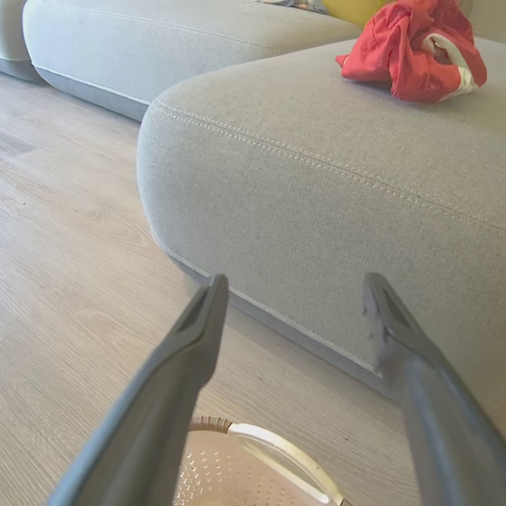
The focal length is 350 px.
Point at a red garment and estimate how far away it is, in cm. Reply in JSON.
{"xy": [415, 29], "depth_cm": 35.7}
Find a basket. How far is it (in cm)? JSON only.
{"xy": [247, 468], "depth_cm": 32.1}
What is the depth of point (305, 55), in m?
0.570
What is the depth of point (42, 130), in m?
1.021
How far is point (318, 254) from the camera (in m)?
0.365
